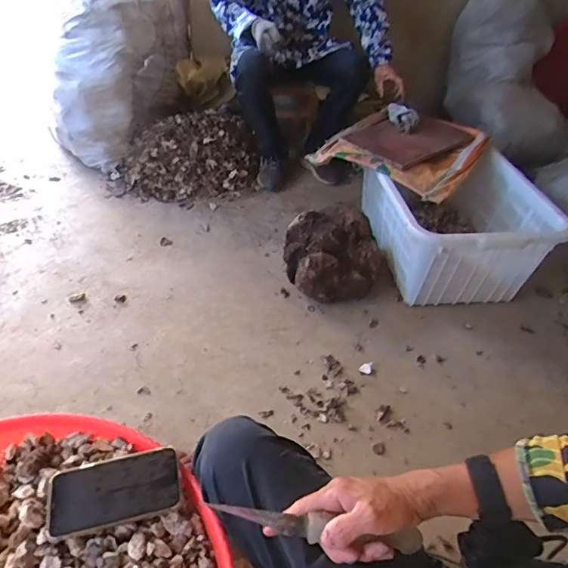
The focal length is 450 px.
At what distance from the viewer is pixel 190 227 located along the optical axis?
149.6 centimetres

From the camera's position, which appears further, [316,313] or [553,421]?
[316,313]

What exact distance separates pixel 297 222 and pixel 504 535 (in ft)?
2.974

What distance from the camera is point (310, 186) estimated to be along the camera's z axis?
1.737 meters

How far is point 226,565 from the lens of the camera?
19.22 inches

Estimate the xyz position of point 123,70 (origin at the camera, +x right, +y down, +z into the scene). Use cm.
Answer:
(-55.3, -73.5, 154.9)

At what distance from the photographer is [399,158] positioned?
4.661ft

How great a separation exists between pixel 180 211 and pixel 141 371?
683 millimetres

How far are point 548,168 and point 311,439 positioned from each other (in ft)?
4.655

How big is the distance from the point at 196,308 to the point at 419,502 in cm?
89.8

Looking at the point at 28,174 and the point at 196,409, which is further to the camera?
the point at 28,174

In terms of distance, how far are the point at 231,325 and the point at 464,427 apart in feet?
2.000

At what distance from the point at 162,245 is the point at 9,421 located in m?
0.898

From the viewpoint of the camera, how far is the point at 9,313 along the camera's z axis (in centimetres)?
118.7

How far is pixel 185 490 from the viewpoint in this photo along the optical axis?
0.542 m

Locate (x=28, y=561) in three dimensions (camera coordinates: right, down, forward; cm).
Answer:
(-28.2, 30.7, 49.7)

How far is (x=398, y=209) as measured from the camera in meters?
1.213

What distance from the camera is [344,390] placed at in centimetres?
106.2

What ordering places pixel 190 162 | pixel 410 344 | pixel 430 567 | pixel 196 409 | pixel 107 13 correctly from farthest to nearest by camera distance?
pixel 190 162, pixel 107 13, pixel 410 344, pixel 196 409, pixel 430 567

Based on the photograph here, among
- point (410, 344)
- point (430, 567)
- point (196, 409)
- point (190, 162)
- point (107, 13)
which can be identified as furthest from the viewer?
point (190, 162)

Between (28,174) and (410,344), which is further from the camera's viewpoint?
(28,174)

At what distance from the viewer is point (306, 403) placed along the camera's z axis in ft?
3.376

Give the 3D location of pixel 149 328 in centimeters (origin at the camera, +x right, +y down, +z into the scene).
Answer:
(-34.9, 11.7, 116.8)
